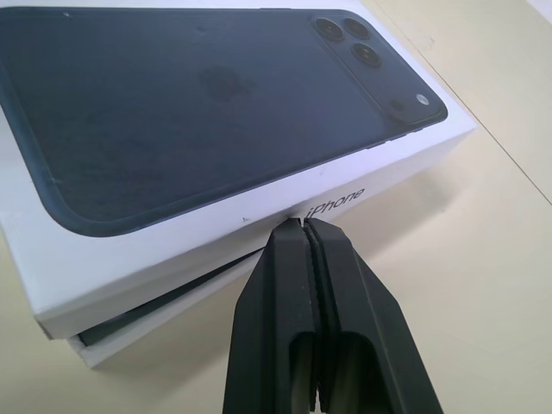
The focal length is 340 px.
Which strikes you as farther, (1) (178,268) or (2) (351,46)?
(2) (351,46)

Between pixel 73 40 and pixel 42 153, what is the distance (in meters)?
0.04

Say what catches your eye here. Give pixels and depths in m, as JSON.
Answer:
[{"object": "white box", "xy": [146, 324], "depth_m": 0.100}]

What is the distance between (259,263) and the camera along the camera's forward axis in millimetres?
80

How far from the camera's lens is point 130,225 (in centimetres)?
7.6

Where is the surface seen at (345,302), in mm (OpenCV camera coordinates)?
(14, 18, 63)

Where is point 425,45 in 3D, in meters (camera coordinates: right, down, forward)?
(0.129, -0.135, 0.282)

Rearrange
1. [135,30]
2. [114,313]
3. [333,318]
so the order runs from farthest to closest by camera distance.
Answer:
[135,30] → [114,313] → [333,318]

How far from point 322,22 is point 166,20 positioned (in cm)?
7.6

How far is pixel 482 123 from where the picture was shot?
24.2 cm

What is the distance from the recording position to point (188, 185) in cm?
8.6

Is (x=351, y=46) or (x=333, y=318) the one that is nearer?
(x=333, y=318)

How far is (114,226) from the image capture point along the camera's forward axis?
0.07m

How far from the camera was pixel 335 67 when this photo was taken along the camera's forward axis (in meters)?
0.14

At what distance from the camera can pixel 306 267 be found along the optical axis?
7.2 cm

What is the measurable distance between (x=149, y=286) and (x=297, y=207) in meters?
0.04

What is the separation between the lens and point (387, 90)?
0.477 ft

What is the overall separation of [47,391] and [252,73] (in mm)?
114
